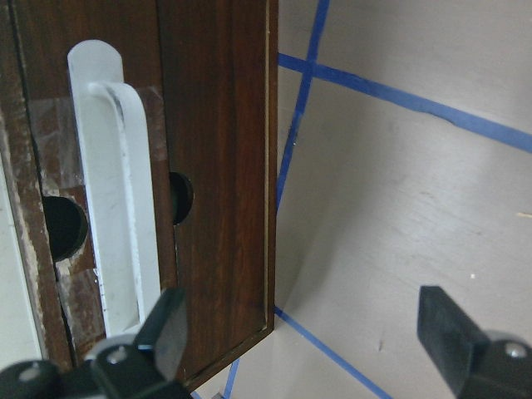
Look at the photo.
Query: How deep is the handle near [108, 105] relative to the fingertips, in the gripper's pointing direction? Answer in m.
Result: 0.064 m
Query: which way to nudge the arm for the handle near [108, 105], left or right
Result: left
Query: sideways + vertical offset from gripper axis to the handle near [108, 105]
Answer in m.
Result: 0.101 m left, 0.076 m up
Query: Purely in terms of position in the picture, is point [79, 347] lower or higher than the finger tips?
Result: lower
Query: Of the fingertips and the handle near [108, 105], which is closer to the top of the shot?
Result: the handle near [108, 105]
